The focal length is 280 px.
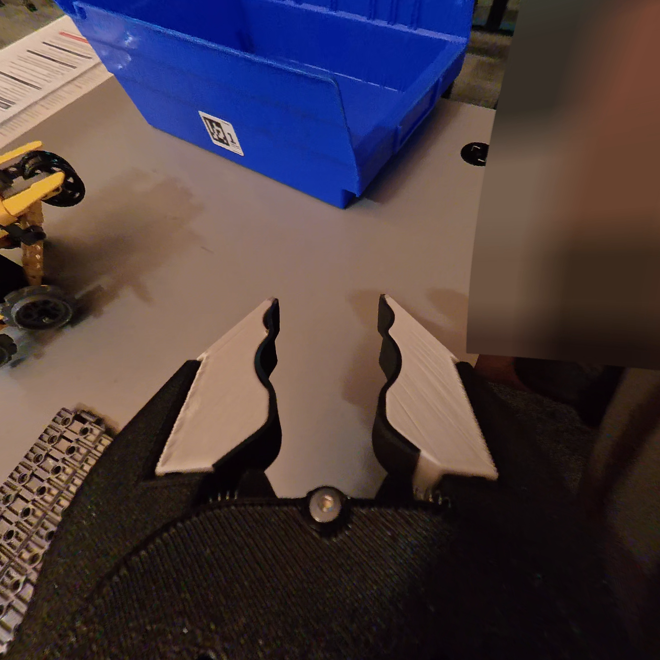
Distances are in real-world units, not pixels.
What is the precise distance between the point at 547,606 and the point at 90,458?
227mm

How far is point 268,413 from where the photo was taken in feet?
0.243

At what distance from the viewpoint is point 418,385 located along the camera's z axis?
84 millimetres

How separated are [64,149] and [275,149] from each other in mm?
270

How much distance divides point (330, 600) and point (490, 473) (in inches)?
1.64

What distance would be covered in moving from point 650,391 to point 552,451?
7.8 centimetres

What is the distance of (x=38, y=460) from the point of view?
175mm

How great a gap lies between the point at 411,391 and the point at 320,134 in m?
0.190

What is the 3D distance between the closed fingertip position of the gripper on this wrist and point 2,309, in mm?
219

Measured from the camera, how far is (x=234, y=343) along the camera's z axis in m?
0.101

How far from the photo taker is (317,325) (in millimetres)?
209

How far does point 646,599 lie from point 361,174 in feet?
0.961

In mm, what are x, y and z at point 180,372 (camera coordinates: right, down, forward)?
(-48, 13, 89)

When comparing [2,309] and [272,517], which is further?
[2,309]

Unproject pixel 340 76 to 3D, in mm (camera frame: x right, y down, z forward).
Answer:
(13, -308, 336)

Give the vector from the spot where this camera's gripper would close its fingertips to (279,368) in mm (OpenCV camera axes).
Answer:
(-36, 42, 44)

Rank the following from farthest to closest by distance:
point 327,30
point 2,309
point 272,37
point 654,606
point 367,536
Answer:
point 272,37, point 327,30, point 2,309, point 654,606, point 367,536

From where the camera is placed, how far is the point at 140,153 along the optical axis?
0.992 ft

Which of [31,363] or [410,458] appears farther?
[31,363]

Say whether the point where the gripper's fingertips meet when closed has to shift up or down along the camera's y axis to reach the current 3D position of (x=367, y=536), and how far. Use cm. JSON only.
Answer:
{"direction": "down", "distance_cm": 5.0}

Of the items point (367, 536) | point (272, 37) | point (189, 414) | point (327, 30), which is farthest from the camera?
point (272, 37)

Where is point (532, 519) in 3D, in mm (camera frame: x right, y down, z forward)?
(39, 37, 54)

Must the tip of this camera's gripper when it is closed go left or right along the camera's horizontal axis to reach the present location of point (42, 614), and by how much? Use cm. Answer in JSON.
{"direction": "left", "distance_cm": 4.4}

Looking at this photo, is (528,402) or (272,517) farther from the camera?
(528,402)

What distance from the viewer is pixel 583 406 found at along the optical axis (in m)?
0.176

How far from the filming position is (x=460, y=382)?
85mm

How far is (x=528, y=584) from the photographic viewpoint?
0.043 metres
